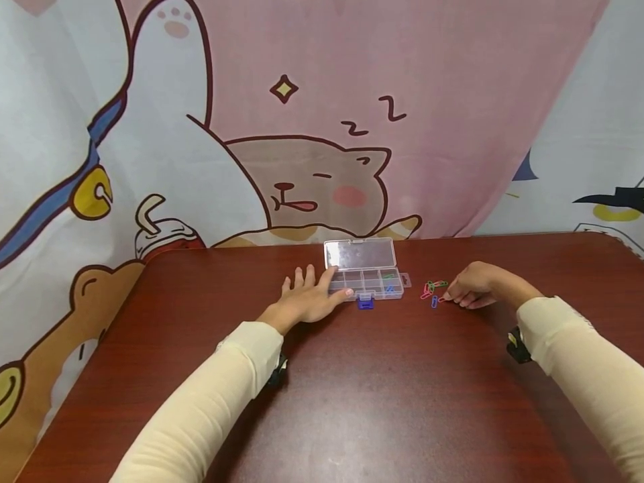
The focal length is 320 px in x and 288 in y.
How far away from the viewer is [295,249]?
701 mm

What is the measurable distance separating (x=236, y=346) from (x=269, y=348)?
41mm

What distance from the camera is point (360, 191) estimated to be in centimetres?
59.8

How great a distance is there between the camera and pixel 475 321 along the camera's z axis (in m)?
0.53

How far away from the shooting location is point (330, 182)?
593 mm

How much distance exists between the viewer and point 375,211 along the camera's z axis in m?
0.63

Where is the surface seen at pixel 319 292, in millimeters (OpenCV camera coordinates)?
(-3, 94, 523)

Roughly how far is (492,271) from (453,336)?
0.447 ft

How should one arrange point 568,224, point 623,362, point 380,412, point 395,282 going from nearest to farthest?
point 623,362 < point 380,412 < point 395,282 < point 568,224

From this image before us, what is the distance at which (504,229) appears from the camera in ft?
2.26

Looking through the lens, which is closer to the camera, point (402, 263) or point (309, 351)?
point (309, 351)

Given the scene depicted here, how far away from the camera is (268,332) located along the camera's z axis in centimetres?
40.4

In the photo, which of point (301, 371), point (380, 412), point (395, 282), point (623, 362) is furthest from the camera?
point (395, 282)

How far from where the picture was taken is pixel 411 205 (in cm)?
63.8

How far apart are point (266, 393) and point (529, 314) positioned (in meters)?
0.37

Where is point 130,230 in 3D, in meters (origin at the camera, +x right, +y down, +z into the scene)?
(-0.364, -0.024, 0.607)

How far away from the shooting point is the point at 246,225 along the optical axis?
66.4 centimetres

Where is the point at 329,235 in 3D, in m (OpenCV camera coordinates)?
(0.016, -0.015, 0.696)

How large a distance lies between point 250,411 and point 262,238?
1.222 ft

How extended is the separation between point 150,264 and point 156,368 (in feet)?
0.98

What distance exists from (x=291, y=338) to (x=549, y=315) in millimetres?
368

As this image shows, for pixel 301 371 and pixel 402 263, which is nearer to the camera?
pixel 301 371

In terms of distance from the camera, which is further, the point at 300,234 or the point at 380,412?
the point at 300,234
